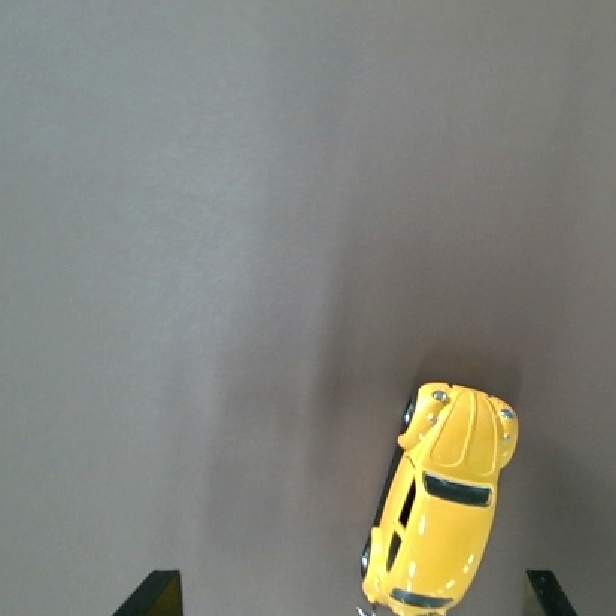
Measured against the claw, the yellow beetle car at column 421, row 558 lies right.
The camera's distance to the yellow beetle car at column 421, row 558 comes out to 23.1 cm.
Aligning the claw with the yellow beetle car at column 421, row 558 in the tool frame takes 2.2 cm right and 2.1 cm down.
